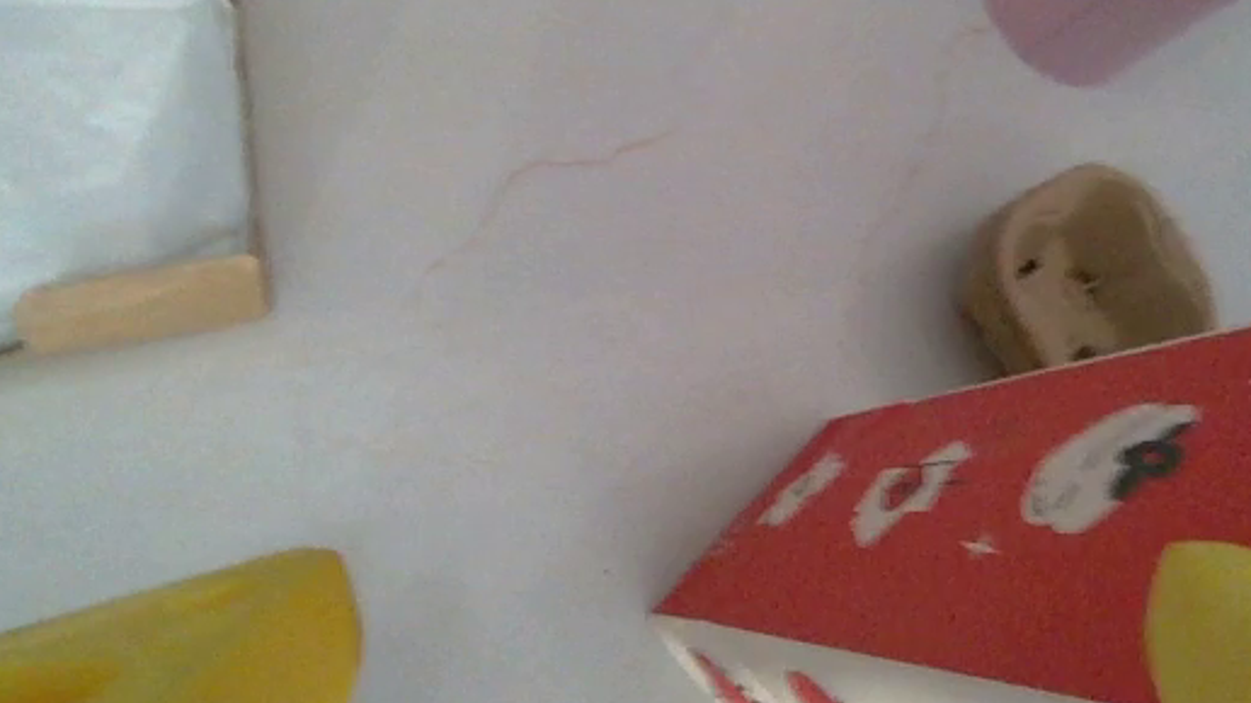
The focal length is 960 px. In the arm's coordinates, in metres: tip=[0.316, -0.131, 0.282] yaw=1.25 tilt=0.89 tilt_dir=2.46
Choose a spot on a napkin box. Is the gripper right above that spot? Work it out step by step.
Napkin box: pixel (90, 44)
Spot straight below the gripper: (440, 598)
Error right in the image ≈ -0.131 m
Error up in the image ≈ 0.169 m
Image right, in the arm's axes = (cos(yaw), sin(yaw)) = (cos(1.25), sin(1.25)) = (0.315, 0.949)
Image up, in the arm's axes = (-sin(yaw), cos(yaw)) = (-0.949, 0.315)
Move = error right × image right + error up × image up = -0.131 × (0.315, 0.949) + 0.169 × (-0.949, 0.315) = (-0.202, -0.071) m
Goal = tip + move = (0.316, -0.131) + (-0.202, -0.071) = (0.114, -0.202) m
Length of the move = √((-0.202)² + (-0.071)²) = 0.214 m
Lined up (within 0.02 m)? 0.214 ≥ 0.02, so no
